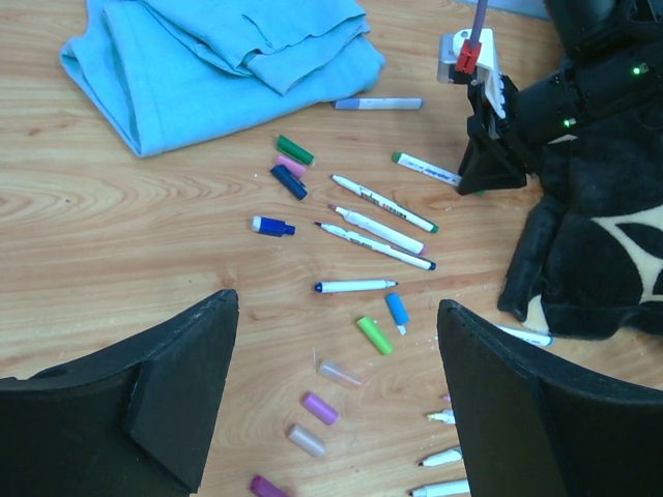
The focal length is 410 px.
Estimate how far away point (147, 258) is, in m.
0.336
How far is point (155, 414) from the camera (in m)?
0.084
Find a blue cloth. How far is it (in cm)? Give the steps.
Position in the image: (180, 72)
Edge pixels: (73, 78), (377, 78)
Apparent size = 377 − 73 = 304 px
True size ≈ 30.3 cm
Depth = focal length × true size ÷ apparent size = 410 × 30.3 ÷ 304 = 40.9 cm
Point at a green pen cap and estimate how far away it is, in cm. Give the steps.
Position in the image: (367, 323)
Edge pixels: (361, 318), (391, 352)
Apparent size = √((391 − 361)² + (352 − 318)²) = 45 px
True size ≈ 4.2 cm
Depth = focal length × true size ÷ apparent size = 410 × 4.2 ÷ 45 = 38.3 cm
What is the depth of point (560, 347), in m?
0.458
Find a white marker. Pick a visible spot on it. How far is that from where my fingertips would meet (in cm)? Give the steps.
Where the fingertips would meet: pixel (335, 302), depth ≈ 14.9 cm
White marker: pixel (412, 245), depth ≈ 42.3 cm
Forward = object depth − fingertip depth = 42.3 − 14.9 = 27.4 cm
Right of the fingertips ≈ 7.9 cm
Down from the fingertips ≈ -2.5 cm
Straight-line distance = √(forward² + right² + down²) = √(27.4² + 7.9² + (-2.5)²) = 28.6 cm
